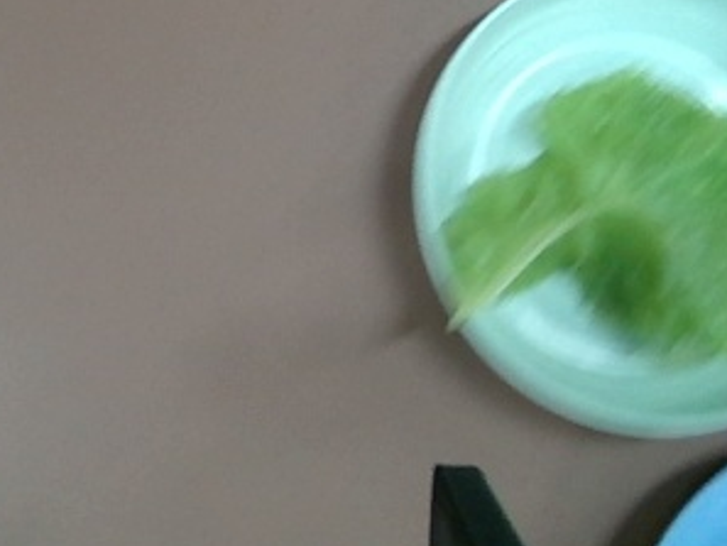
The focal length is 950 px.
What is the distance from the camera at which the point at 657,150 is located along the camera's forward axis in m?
0.425

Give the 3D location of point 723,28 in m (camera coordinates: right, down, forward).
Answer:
(0.158, -0.109, 0.438)

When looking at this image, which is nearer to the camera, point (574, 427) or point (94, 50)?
point (94, 50)

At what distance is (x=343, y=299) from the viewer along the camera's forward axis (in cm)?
41.7

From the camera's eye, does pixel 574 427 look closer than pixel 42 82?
No

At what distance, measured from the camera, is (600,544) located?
1.422 ft

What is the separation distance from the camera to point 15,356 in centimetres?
39.1

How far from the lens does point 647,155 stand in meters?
0.423

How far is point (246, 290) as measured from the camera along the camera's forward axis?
41.0 centimetres

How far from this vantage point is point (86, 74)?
1.312 ft

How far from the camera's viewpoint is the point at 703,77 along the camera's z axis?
0.444 meters

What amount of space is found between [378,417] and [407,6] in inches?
7.16

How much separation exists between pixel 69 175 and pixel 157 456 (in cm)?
12.5

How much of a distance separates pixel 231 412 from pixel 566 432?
14.3 centimetres

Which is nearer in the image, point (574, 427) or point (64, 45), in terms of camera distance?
point (64, 45)

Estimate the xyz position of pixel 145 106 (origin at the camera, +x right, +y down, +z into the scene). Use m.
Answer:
(-0.095, -0.073, 0.404)

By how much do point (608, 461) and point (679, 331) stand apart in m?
0.063

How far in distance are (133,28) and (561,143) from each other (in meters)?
0.193

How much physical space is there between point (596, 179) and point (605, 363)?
0.251ft

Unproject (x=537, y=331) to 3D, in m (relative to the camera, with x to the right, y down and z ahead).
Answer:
(0.070, 0.023, 0.416)

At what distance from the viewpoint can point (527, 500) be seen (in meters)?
0.429
